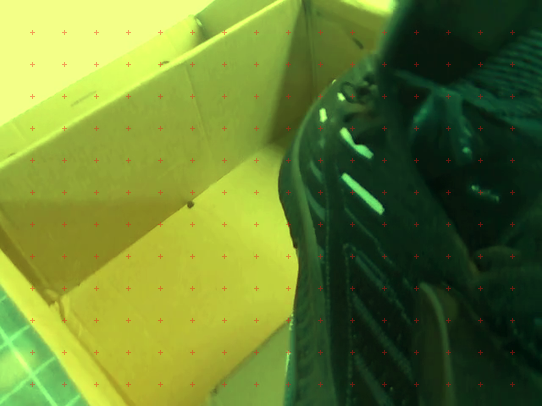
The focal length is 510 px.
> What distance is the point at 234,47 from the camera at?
400 millimetres
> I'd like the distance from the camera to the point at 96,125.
349 millimetres
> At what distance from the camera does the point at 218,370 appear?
346 millimetres
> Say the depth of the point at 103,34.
523 millimetres
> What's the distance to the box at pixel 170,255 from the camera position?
413 millimetres
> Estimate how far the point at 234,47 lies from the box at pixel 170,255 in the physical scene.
171 millimetres
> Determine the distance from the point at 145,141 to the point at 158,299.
118 millimetres
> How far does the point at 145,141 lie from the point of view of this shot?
382 millimetres
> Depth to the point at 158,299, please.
387 millimetres
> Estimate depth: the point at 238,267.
398 millimetres
